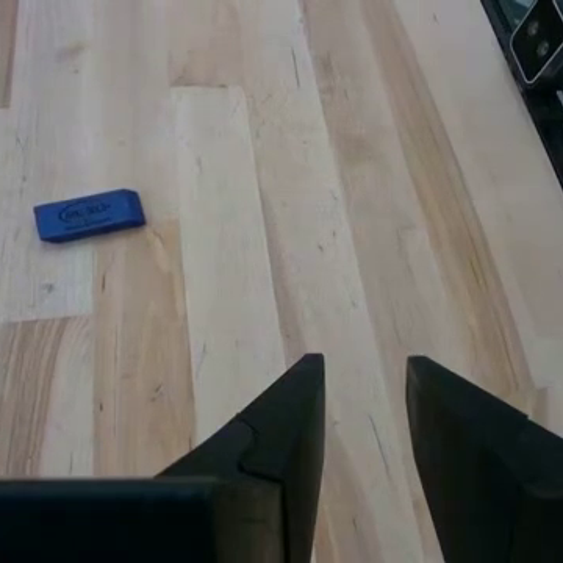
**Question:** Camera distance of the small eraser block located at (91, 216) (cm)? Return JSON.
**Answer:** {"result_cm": 24.8}

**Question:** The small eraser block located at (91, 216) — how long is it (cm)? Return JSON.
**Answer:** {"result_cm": 4.8}

